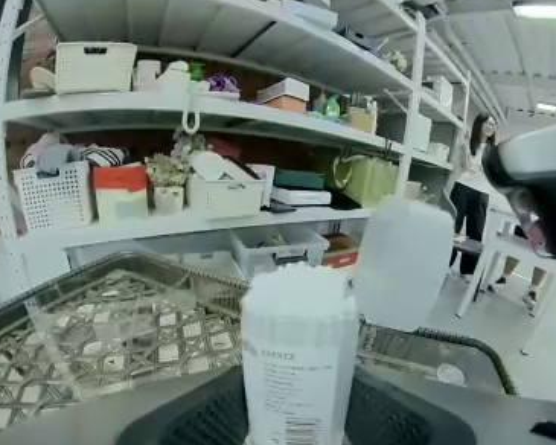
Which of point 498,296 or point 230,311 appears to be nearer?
point 230,311

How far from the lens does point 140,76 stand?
809 millimetres

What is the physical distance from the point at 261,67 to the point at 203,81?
735mm

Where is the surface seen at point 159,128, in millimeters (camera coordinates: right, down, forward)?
(-656, -529, 1193)

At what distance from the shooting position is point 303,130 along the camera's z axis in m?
1.076

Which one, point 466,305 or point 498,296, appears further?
point 498,296

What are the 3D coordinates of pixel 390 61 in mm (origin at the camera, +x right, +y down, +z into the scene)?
(696, -1062, 1257)

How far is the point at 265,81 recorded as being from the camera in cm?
144.3

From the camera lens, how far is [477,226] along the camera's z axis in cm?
167.2

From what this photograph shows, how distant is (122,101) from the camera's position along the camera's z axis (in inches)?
24.16

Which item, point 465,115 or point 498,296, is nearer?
point 498,296

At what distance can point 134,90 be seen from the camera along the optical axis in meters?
0.688

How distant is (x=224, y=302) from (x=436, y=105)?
78.94 inches

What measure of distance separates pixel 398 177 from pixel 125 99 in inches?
59.80

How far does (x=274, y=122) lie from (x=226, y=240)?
0.679m

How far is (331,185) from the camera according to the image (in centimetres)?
147.5

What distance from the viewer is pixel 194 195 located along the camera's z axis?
90.7cm

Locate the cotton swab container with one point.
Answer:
[300, 374]
